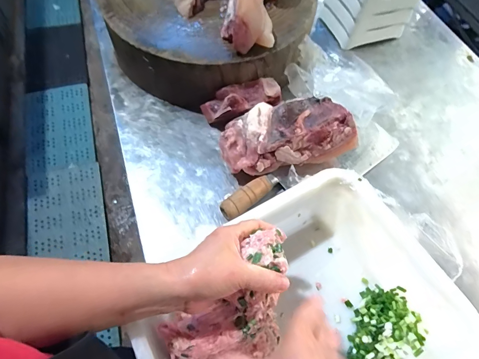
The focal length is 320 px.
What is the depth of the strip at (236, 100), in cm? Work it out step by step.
Endpoints: (202, 113), (279, 86)
Actual size ~ 14.3 cm
Size in the image = sqrt((279 - 202)**2 + (113 - 86)**2) = 82 px
Distance = focal length * actual size / size in the image = 320 * 14.3 / 82 = 55.8 cm
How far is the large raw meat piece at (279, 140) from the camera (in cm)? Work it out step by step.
Endpoints: (219, 148), (354, 120)
Actual size ~ 22.7 cm
Size in the image = sqrt((354 - 219)**2 + (148 - 120)**2) = 138 px
Distance = focal length * actual size / size in the image = 320 * 22.7 / 138 = 52.6 cm
